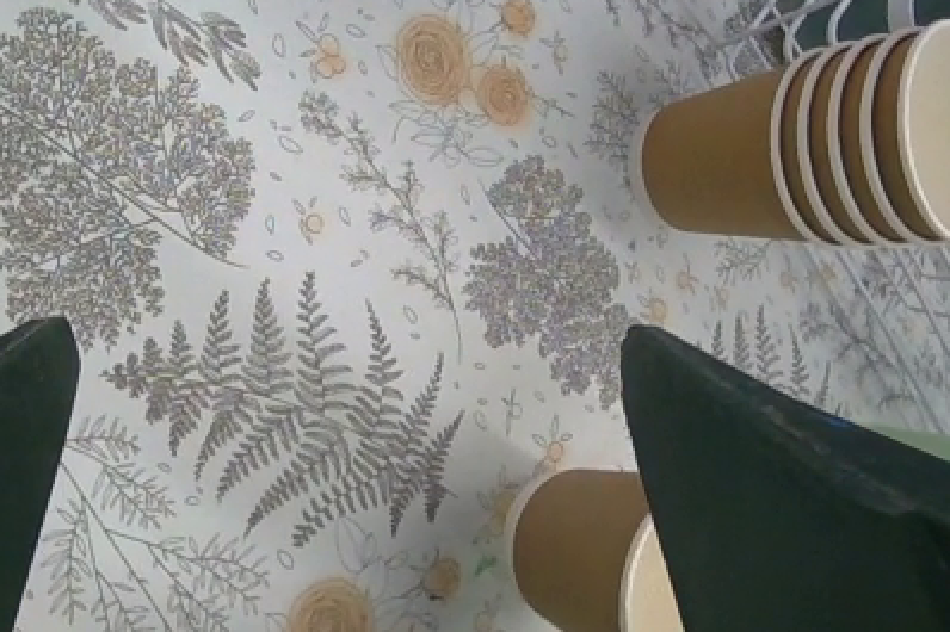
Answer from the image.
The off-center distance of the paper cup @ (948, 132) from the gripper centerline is 23 cm to the right.
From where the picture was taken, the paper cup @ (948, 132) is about 36 cm away.
